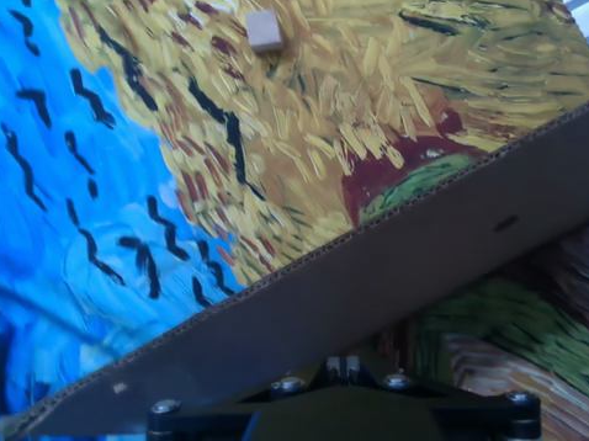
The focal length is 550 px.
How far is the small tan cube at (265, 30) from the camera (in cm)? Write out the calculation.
True size ≈ 3.0 cm
Endpoints: (247, 35), (279, 28)
Size in pixels = √((279 − 247)² + (35 − 28)²) = 33 px
Distance = focal length × true size ÷ size in pixels = 550 × 3.0 ÷ 33 = 50.0 cm
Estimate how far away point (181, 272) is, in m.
0.568
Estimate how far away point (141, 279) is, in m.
0.568
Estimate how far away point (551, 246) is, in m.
0.573
